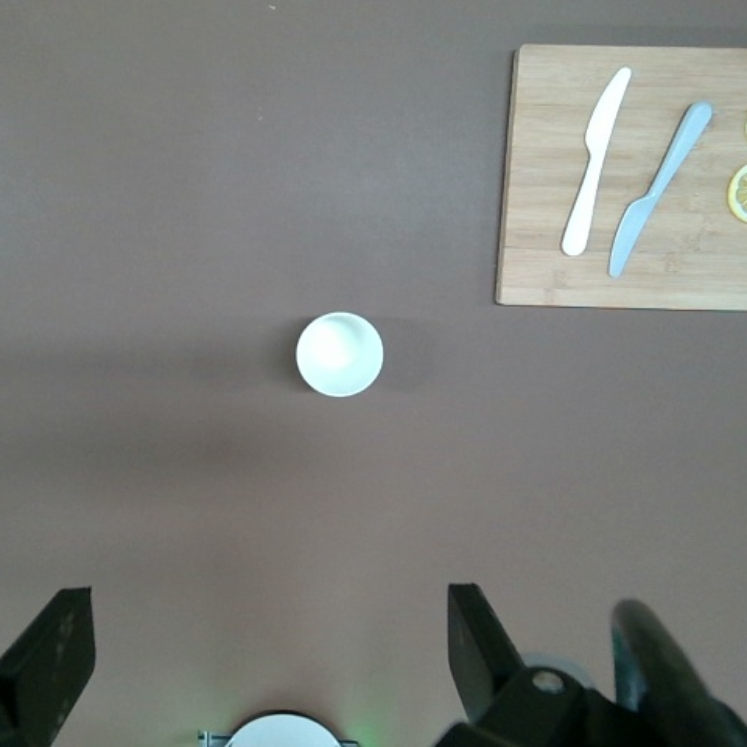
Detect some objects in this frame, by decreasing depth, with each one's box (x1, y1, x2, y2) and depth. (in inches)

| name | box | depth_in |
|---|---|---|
| white knife | [562, 67, 632, 257] | 22.1 |
| light blue knife | [608, 101, 713, 279] | 21.9 |
| white round object | [296, 313, 384, 397] | 21.5 |

